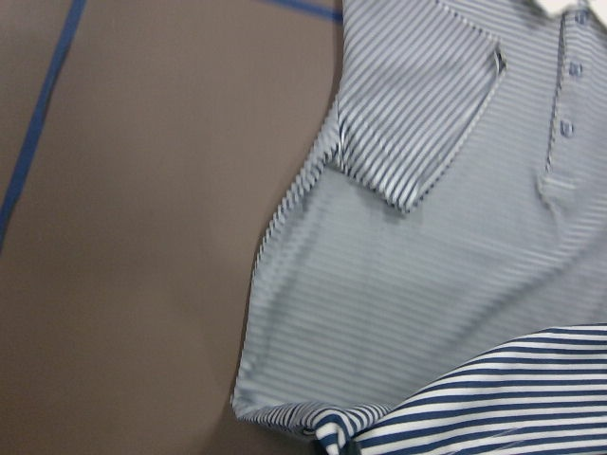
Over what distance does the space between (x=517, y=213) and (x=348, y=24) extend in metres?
0.20

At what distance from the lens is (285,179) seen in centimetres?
33.5

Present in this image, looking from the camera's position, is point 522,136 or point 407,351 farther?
point 522,136

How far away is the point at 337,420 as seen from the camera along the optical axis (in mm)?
183

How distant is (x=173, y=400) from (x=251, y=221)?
0.14 m

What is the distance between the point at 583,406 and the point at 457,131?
21.5 centimetres

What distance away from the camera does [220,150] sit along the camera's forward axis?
0.33 m

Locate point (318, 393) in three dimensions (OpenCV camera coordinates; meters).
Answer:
(0.010, 0.117, 0.315)

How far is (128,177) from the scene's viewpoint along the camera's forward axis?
32.2 cm

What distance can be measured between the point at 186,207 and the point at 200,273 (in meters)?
0.05

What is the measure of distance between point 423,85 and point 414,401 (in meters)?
0.24

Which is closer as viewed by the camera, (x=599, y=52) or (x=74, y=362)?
(x=74, y=362)

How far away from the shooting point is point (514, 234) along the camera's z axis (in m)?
0.35

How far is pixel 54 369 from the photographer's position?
0.30m

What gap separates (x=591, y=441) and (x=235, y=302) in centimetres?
24.9

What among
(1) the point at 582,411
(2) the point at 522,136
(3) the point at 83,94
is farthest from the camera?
(2) the point at 522,136

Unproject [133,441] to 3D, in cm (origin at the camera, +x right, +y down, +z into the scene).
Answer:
(-11.5, 14.3, 29.8)

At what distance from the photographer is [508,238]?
1.131ft

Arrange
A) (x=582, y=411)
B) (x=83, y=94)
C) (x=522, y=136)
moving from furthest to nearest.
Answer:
1. (x=522, y=136)
2. (x=83, y=94)
3. (x=582, y=411)

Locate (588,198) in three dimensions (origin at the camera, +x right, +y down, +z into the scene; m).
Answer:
(0.229, -0.025, 0.355)

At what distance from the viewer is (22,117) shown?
1.048 feet

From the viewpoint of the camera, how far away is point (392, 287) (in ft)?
1.09

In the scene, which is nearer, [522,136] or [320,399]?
[320,399]
